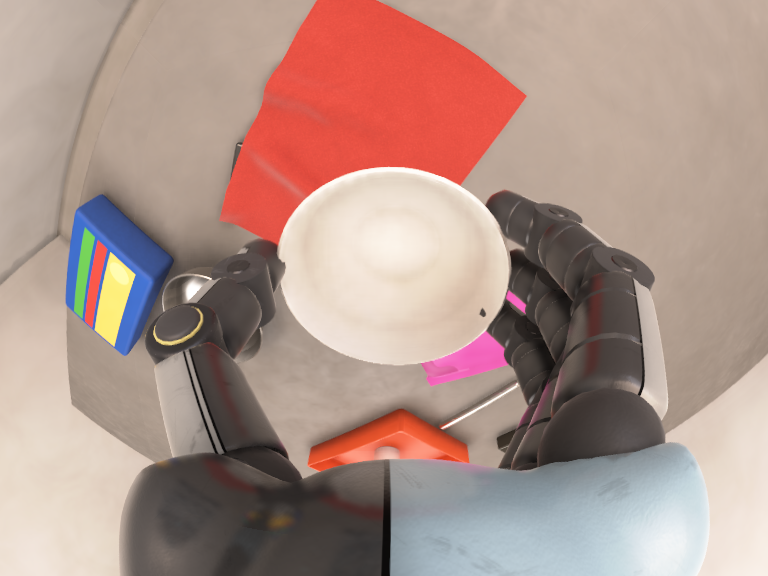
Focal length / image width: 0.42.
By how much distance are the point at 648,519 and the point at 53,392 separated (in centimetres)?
194.7

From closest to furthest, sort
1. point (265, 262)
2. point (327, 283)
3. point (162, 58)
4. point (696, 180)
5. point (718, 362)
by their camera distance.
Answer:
point (265, 262), point (327, 283), point (162, 58), point (696, 180), point (718, 362)

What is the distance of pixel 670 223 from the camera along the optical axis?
310 mm

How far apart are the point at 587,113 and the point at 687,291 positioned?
371mm

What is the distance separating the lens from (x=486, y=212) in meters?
0.128

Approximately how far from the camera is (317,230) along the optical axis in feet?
0.566

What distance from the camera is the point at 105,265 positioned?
1.040 ft

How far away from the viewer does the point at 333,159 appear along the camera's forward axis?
303 mm

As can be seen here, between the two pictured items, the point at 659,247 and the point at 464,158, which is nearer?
the point at 464,158

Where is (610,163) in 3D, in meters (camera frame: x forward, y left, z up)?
(0.280, -0.254, 0.140)

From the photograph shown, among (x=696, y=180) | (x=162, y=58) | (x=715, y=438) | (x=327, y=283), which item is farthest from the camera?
(x=715, y=438)

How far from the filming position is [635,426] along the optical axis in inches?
1.45

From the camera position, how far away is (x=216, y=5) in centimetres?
20.1

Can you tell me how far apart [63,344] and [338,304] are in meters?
1.909

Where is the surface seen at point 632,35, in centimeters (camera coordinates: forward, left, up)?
(19.0, -26.1, 26.6)

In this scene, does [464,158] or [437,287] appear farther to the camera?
[464,158]

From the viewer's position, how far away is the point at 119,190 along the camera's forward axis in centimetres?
31.8

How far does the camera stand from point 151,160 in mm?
298

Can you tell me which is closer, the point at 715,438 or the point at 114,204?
the point at 114,204

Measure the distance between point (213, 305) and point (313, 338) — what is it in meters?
0.352

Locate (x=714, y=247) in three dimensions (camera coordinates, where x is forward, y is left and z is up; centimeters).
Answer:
(31.9, -53.1, 6.5)

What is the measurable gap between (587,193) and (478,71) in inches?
7.15

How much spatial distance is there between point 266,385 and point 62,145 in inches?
66.60
